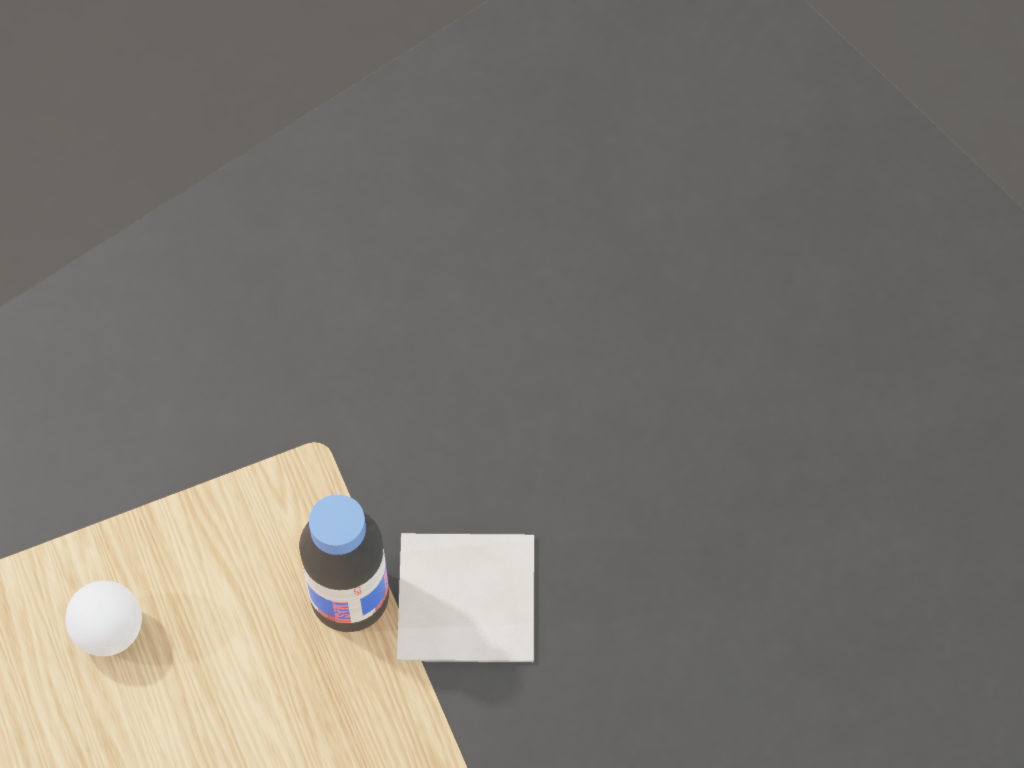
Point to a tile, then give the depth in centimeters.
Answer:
(466, 598), 124.8 centimeters

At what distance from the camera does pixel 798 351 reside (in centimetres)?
132.8

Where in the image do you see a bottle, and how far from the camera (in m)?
(344, 564), 1.166 m

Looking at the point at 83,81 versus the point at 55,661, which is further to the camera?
the point at 83,81

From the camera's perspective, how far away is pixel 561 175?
1.39m

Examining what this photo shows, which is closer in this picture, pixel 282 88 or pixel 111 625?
pixel 111 625

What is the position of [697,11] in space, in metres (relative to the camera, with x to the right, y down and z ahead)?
(0.125, -0.252, 1.447)

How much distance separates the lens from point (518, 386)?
131.6cm

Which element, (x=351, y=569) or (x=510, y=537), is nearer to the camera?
(x=351, y=569)

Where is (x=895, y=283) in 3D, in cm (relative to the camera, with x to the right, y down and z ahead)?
(24.2, -6.3, 135.1)

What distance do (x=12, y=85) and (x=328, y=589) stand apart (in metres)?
1.34

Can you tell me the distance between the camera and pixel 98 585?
3.982 feet

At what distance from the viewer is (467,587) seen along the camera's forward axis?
1.25 metres

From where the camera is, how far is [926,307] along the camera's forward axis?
4.406 ft

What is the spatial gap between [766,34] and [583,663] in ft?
1.52

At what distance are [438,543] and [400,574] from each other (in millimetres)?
29

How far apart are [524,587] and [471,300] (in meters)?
0.20

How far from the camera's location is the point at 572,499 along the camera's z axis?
128.2 centimetres

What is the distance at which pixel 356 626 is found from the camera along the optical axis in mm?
1235
